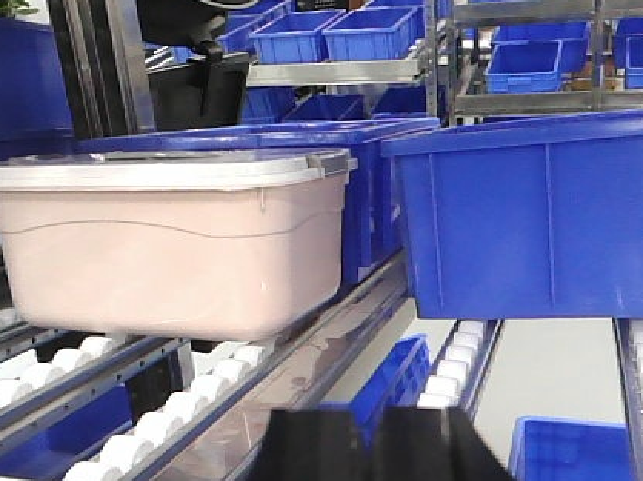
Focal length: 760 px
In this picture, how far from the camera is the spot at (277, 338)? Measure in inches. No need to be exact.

Measured from the camera, the spot at (277, 338) is 26 in away.

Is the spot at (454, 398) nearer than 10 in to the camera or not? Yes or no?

No

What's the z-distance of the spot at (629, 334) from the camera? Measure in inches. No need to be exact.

Relative to the camera, the spot at (629, 334) sits at a depth of 25 in.

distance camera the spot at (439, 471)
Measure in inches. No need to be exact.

The spot at (439, 471) has a depth from the camera of 4 in.

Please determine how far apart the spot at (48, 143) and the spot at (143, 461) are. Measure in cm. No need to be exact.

The distance from the spot at (48, 143) to the spot at (143, 461) is 81 cm.

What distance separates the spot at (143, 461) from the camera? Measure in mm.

In camera coordinates, the spot at (143, 461) has a depth of 461 mm.

